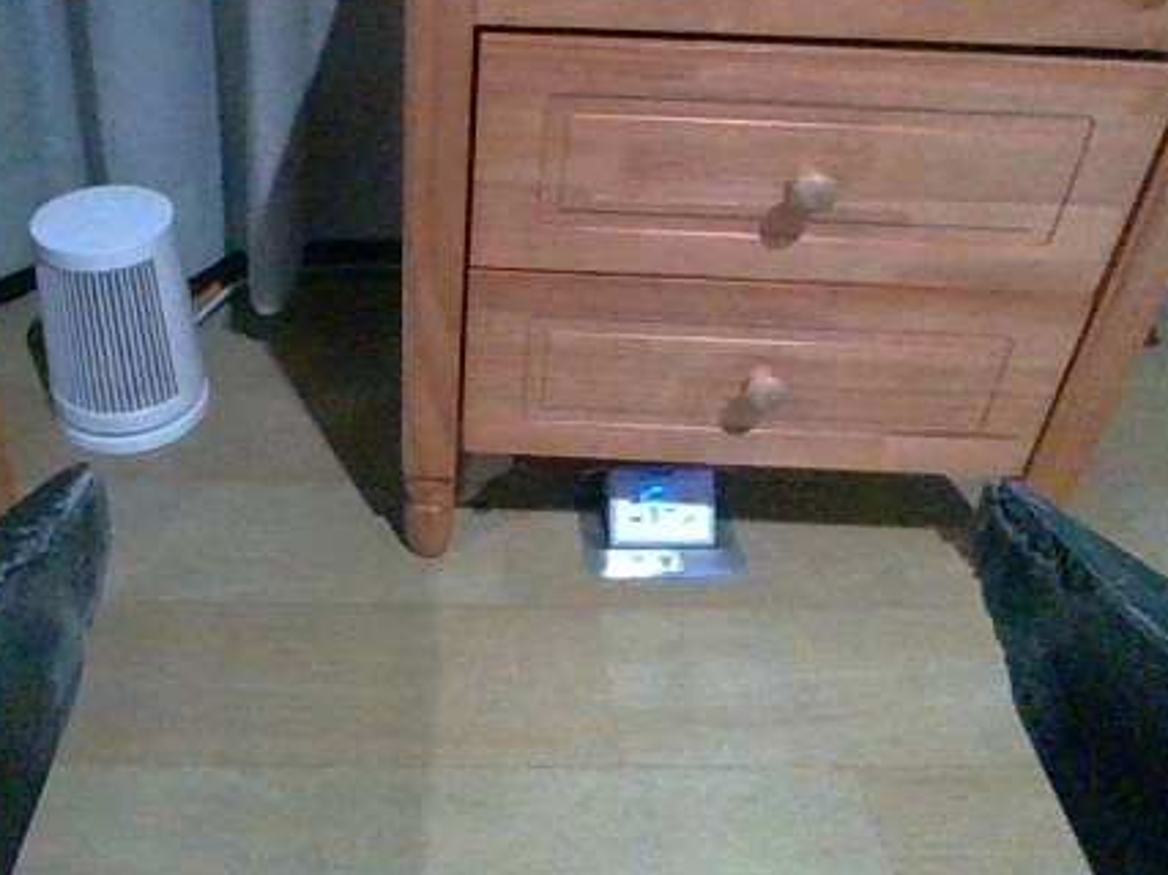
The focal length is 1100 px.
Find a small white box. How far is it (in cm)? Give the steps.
Position in the image: (657, 507)
Edge pixels: (608, 507), (715, 507)
Span in pixels = 715 - 608 = 107 px
Physical span: about 7.9 cm
Distance = focal length * physical span / span in pixels = 1100 * 7.9 / 107 = 81.2 cm
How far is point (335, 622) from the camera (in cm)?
74.7
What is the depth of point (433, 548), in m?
0.79
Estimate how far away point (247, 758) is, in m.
0.66
